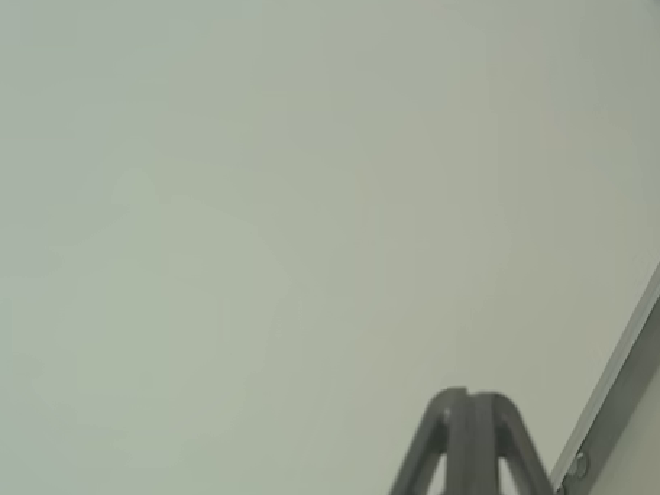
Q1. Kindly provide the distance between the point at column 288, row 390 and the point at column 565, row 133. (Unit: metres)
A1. about 0.419 m

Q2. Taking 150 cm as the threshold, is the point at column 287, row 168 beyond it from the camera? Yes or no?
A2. no

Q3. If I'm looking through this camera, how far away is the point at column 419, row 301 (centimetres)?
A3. about 78.7 cm

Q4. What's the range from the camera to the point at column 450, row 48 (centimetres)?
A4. about 69.6 cm

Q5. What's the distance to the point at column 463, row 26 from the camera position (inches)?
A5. about 27.2 in

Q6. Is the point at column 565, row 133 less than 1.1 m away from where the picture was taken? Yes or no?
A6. yes

